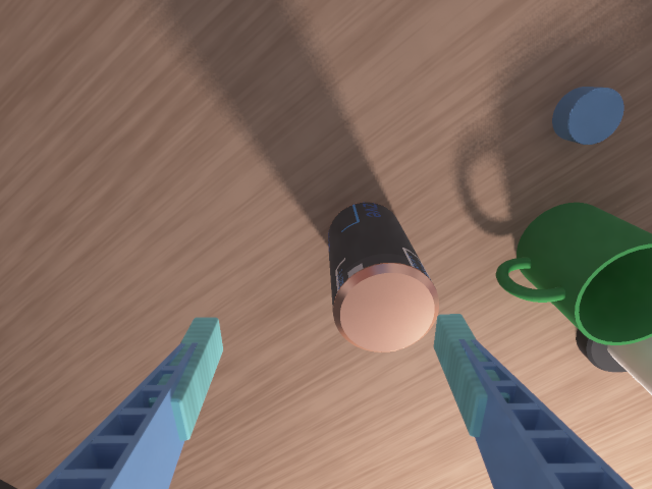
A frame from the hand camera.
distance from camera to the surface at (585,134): 28.5 cm.
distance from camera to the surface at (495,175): 31.8 cm.
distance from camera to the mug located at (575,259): 27.8 cm.
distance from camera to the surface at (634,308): 30.5 cm.
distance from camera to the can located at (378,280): 21.8 cm.
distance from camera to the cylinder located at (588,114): 27.9 cm.
